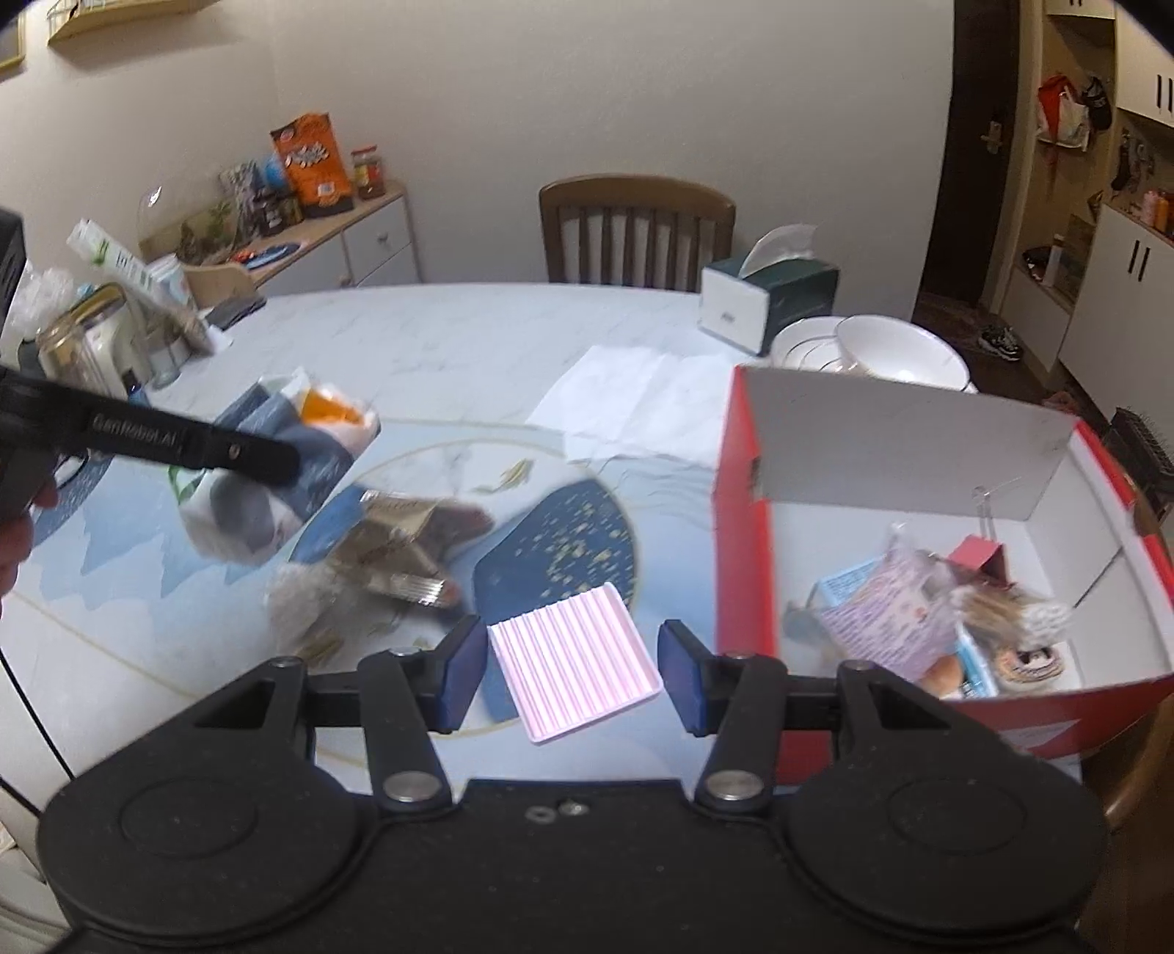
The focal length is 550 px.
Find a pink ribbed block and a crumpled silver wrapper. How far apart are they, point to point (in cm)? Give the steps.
Pink ribbed block: pixel (573, 665), depth ≈ 14.8 cm
Crumpled silver wrapper: pixel (398, 546), depth ≈ 31.1 cm
Offset across the image ≈ 10.6 cm
Depth offset = 31.1 − 14.8 = 16.3 cm
Distance = √(offset across the image² + depth offset²) = √(10.6² + 16.3²) = 19.4 cm
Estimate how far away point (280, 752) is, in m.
0.056
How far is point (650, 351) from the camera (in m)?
0.519
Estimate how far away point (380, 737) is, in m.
0.067
